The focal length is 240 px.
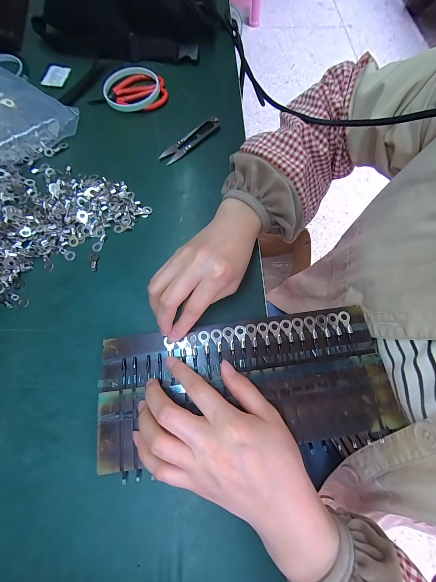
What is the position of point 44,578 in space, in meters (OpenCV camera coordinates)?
(-0.136, 0.225, 0.191)

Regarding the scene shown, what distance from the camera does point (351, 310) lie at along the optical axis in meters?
0.257

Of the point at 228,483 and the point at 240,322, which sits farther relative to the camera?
the point at 240,322

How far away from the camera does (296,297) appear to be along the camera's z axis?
43.5 cm

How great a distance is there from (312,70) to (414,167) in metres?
2.009

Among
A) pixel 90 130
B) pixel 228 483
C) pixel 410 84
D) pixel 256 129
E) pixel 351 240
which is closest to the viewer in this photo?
pixel 228 483

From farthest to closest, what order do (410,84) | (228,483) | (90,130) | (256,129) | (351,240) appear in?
(256,129)
(90,130)
(351,240)
(410,84)
(228,483)

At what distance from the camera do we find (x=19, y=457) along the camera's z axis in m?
0.219

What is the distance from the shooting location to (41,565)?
0.638 ft

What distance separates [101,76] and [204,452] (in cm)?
50.8

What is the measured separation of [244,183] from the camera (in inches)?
10.20

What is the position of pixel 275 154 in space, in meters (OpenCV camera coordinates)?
(0.061, -0.146, 0.263)

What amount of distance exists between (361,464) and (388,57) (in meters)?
2.673

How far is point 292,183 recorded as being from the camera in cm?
26.4

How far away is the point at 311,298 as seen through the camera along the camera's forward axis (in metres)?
0.393

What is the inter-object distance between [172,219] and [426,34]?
9.037 ft

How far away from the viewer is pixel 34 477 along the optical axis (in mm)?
216

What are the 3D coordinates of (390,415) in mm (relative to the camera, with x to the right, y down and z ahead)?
(154, 111, 219)

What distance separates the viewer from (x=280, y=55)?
59.54 inches

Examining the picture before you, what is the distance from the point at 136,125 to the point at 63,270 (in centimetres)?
22.9

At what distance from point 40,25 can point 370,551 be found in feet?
2.459

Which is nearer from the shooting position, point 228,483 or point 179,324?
point 228,483

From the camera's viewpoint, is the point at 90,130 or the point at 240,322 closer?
the point at 240,322
